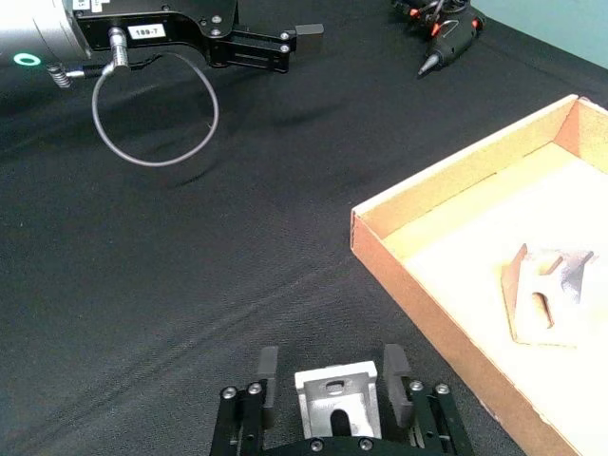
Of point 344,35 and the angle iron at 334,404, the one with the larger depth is point 344,35.
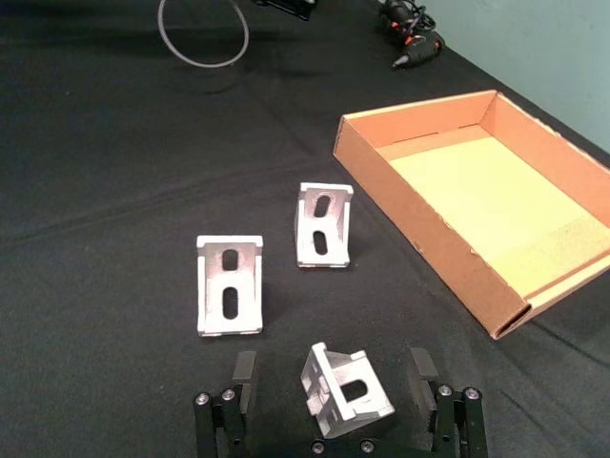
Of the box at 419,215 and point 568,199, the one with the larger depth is point 568,199.
